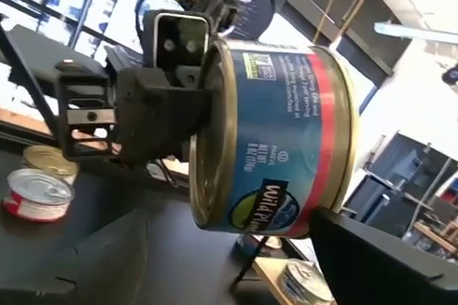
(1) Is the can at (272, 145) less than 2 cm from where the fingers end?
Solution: No
